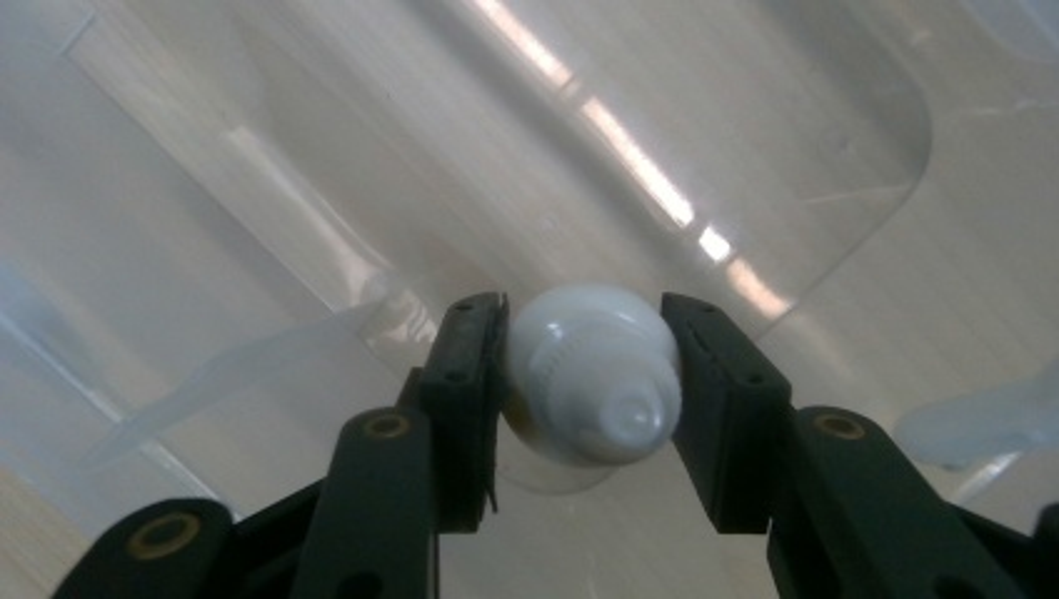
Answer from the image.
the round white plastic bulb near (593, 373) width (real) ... 2.7 cm
